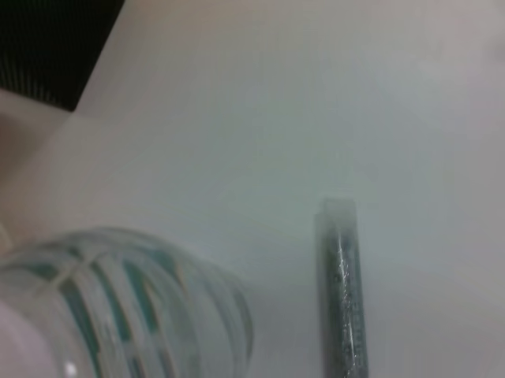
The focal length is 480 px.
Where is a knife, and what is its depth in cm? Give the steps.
Position in the image: (341, 292)
Endpoints: (318, 290), (361, 287)
Span in the image = sqrt((361 - 318)**2 + (290 - 287)**2) = 43 px
Real span ~ 1.8 cm
Depth = focal length * real span / span in the image = 480 * 1.8 / 43 = 20.1 cm
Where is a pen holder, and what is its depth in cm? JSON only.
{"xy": [47, 47], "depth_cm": 19.9}
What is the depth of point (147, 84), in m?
0.24
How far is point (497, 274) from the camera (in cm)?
20.6
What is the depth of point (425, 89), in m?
0.23
